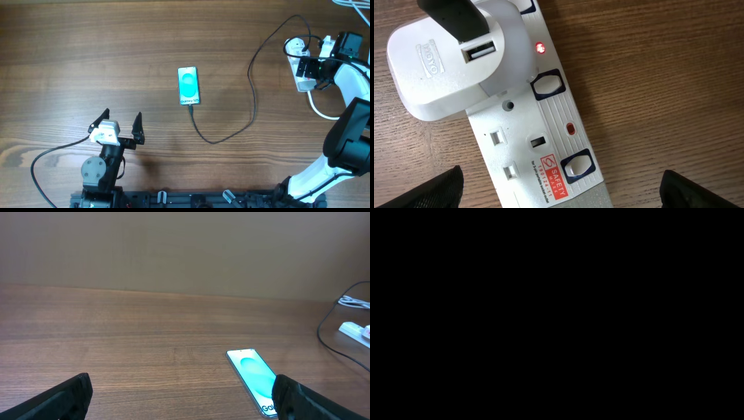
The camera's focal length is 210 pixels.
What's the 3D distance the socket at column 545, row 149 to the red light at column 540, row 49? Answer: 6.0 cm
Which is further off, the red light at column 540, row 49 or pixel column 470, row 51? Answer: the red light at column 540, row 49
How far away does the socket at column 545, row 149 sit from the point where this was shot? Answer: 12.4 cm
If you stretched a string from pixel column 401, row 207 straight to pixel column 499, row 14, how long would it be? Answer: 7.9 cm
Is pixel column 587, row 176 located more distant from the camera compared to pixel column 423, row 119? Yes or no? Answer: yes
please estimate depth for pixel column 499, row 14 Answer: 9.1 cm
